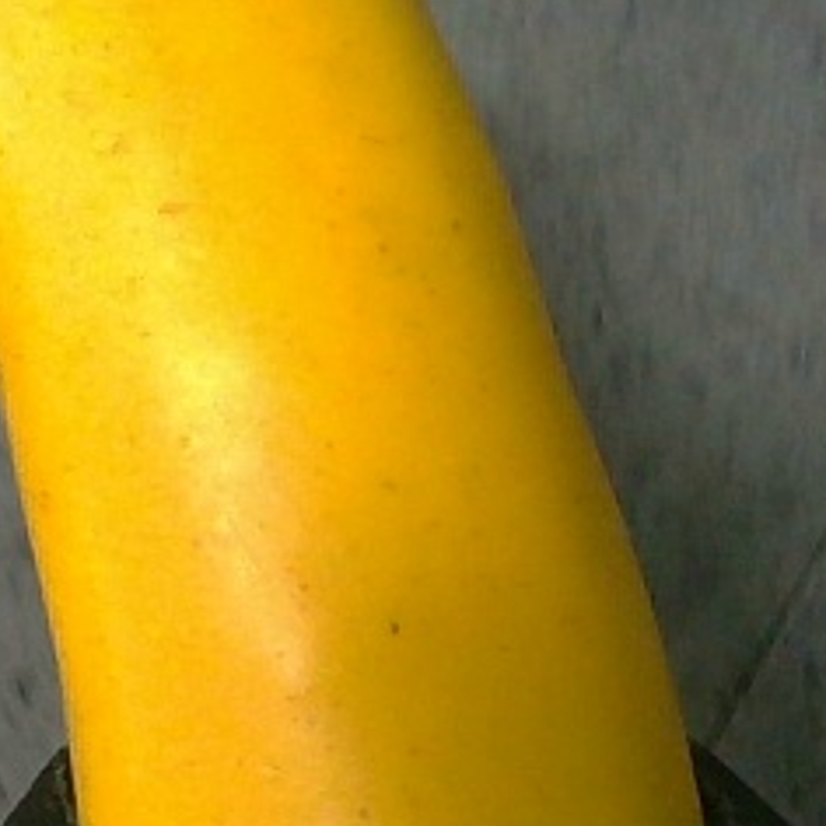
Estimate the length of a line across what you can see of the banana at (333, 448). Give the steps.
Actual size ~ 3.2 cm
Edge pixels: (22, 504), (577, 405)
Apparent size = sqrt((577 - 22)**2 + (504 - 405)**2) = 564 px
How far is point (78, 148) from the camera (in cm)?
7.7
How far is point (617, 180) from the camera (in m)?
0.17
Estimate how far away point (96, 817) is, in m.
0.08
